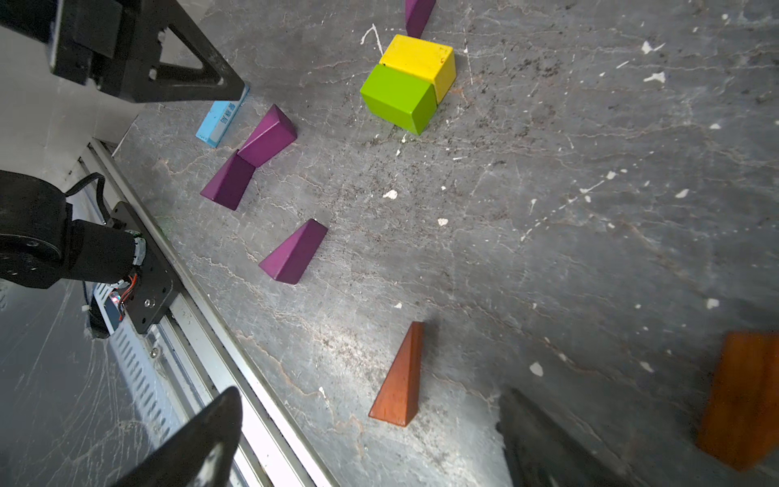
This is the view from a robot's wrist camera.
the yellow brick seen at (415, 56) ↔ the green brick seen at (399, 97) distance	37 mm
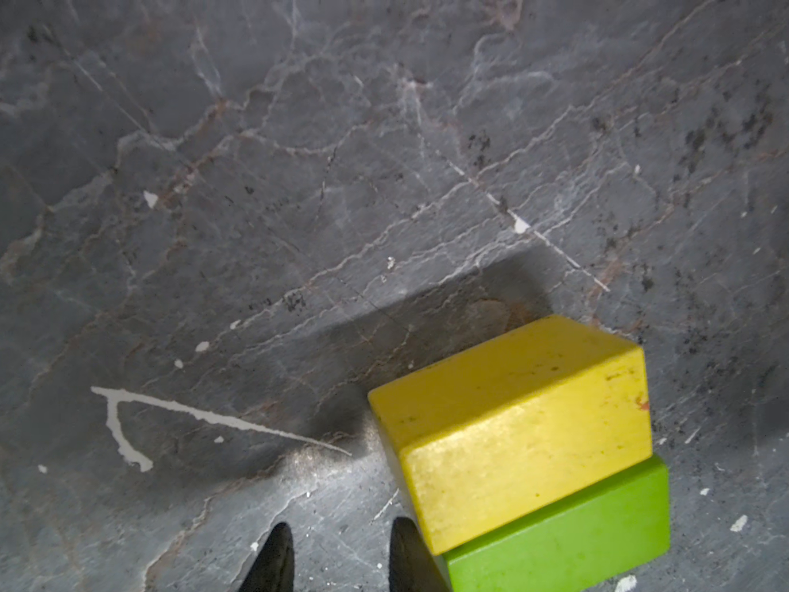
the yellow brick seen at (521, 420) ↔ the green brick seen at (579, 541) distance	38 mm
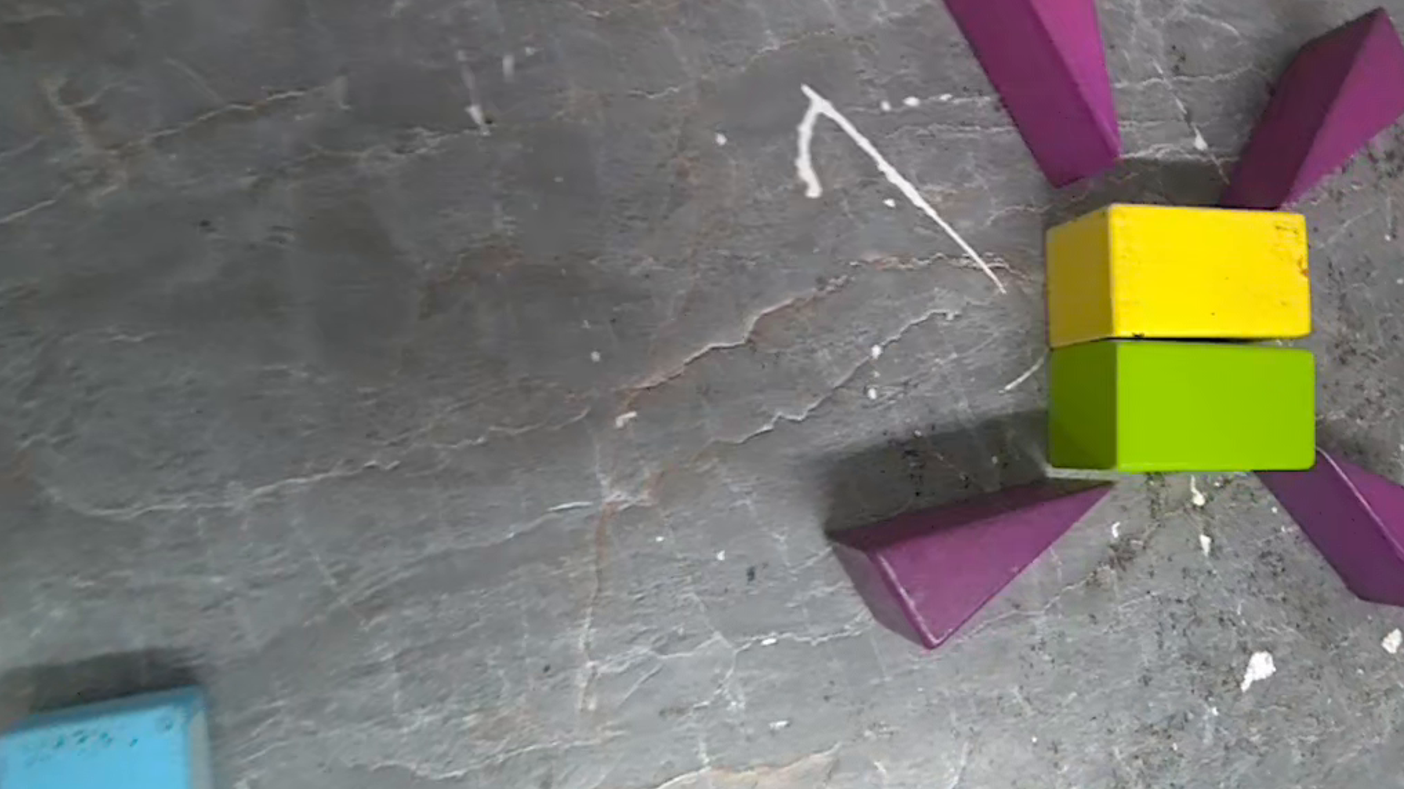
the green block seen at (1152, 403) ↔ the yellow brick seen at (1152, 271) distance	29 mm
